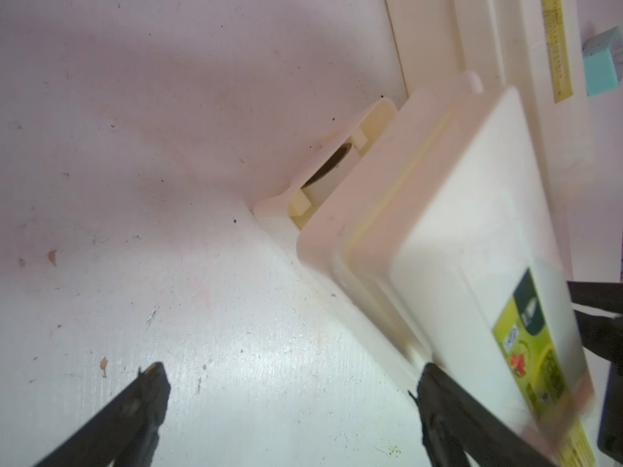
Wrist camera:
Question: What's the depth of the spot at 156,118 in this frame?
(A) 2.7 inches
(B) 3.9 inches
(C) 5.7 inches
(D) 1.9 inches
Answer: C

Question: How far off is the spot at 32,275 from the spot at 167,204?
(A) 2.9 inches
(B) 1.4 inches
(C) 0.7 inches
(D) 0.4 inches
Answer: A

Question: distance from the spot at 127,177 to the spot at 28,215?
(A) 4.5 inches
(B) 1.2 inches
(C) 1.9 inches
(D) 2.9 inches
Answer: C

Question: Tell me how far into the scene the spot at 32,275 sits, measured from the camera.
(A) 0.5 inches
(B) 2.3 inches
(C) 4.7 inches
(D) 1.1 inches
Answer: C

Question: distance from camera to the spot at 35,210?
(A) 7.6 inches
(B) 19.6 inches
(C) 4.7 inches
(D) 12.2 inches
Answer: C

